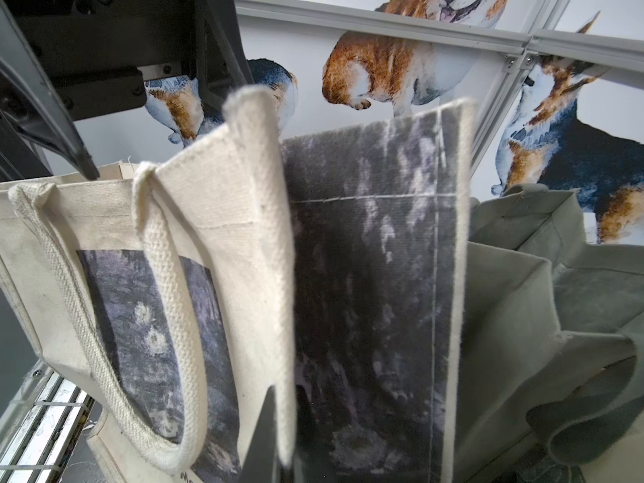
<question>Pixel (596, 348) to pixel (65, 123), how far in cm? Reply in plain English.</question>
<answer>Best guess: 29.9 centimetres.</answer>
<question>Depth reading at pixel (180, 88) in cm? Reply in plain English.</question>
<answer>About 52.9 centimetres.</answer>
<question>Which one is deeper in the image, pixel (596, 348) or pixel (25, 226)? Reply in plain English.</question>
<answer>The more distant is pixel (596, 348).</answer>
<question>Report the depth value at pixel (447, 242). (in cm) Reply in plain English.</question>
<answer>Its depth is about 7.8 centimetres.</answer>
